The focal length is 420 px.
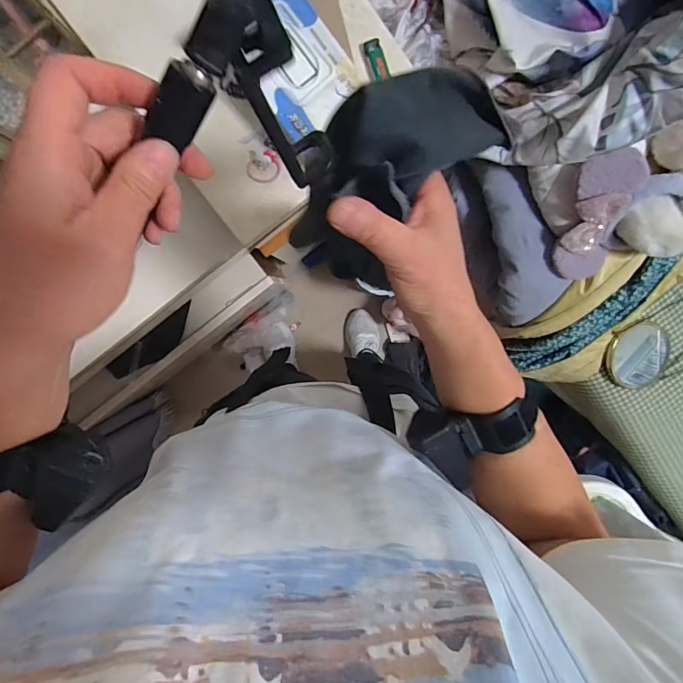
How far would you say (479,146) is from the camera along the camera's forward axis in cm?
25.0

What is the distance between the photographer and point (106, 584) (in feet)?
0.59

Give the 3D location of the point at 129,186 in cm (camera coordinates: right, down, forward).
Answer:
(-9.7, -7.1, 19.2)

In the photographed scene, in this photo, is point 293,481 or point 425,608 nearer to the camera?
point 425,608

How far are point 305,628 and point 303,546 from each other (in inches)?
1.39

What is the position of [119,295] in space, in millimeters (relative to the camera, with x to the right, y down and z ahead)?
(-108, -23, 206)

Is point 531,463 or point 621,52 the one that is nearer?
point 531,463

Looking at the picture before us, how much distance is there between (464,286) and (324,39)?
1.190ft

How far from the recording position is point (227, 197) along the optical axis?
55.7 cm

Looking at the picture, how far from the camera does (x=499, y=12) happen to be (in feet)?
1.63

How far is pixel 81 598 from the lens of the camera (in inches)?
6.93

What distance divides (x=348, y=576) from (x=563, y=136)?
0.55 m

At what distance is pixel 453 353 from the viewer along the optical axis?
29.2cm

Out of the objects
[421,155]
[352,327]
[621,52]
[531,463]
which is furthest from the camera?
[352,327]

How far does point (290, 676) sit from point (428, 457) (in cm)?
16.5

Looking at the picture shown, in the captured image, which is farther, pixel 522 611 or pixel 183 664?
pixel 522 611

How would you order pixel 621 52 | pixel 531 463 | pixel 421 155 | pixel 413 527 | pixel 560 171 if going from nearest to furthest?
1. pixel 413 527
2. pixel 421 155
3. pixel 531 463
4. pixel 621 52
5. pixel 560 171

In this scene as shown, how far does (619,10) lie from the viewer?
48.2cm

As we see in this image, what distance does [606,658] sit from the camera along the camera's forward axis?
0.18m

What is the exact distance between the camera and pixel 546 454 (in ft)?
1.05

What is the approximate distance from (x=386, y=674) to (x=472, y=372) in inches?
7.36

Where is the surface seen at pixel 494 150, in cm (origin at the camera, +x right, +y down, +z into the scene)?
(20.9, -26.1, 57.5)

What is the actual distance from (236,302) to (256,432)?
639 mm
